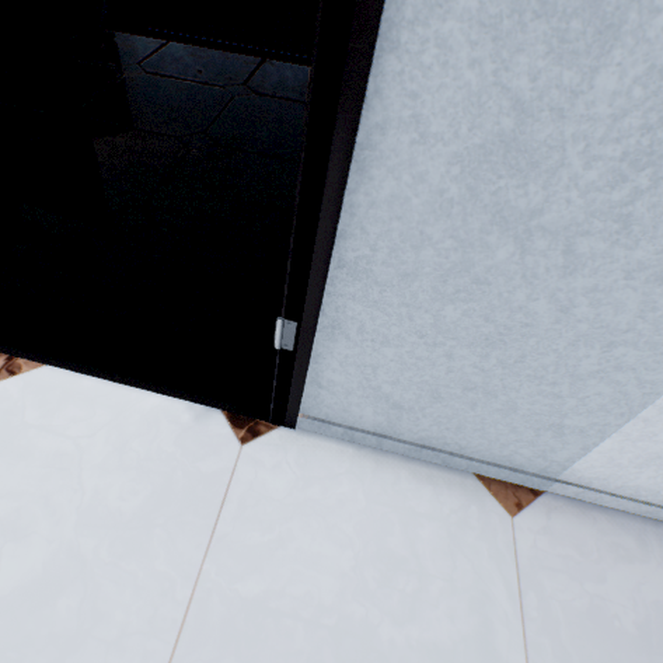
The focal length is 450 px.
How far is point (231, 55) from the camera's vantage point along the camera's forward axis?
3213 mm

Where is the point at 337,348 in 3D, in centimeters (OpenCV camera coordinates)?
(1, 4, 105)

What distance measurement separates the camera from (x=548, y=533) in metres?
1.26

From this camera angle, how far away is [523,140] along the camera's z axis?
2.15ft

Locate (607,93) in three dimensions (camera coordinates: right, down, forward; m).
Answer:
(0.35, -0.30, 0.60)

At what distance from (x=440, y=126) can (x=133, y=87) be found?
2718mm

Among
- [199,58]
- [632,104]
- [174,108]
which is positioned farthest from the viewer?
[199,58]

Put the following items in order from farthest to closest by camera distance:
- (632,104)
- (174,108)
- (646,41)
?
(174,108), (632,104), (646,41)

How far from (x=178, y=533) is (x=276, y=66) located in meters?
3.20

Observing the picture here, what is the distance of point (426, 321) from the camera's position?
94 cm

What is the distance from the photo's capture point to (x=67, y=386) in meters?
1.27

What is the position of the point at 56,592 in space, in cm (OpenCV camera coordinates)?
(-61, 58, 95)

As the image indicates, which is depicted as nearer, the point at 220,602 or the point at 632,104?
the point at 632,104

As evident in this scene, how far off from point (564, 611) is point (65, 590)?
3.78ft

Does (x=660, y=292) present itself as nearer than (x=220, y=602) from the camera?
Yes

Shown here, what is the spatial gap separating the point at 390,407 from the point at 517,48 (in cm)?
83

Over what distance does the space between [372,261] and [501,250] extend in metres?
0.22

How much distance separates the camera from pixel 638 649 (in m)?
1.12

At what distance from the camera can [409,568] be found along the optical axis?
1.13 meters

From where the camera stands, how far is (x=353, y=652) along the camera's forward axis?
3.27ft

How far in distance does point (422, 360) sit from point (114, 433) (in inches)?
33.7

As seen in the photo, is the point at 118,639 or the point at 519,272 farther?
the point at 118,639

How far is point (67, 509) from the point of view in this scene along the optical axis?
3.49ft
